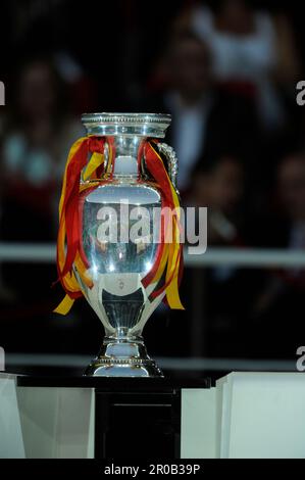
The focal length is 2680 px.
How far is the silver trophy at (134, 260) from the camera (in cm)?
389.6
